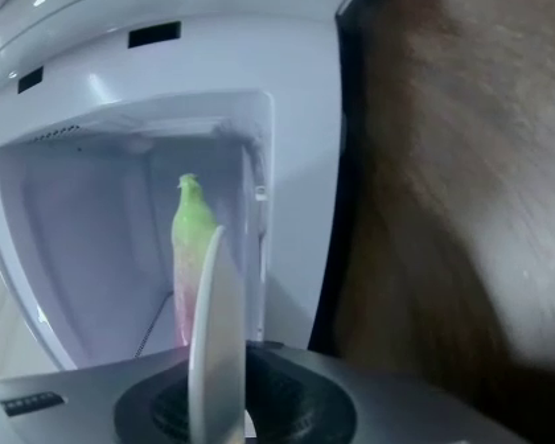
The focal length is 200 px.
<question>State how much farther from the camera the point at (91, 332) is than the point at (408, 110).</question>
<answer>Approximately 5.7 cm.</answer>
<question>State how much farther from the camera the point at (146, 155) is than the point at (288, 114).</question>
<answer>Approximately 18.5 cm.</answer>
<question>State how much farther from the camera the point at (105, 305) is than the point at (308, 116).</question>
<answer>Approximately 7.7 cm.</answer>
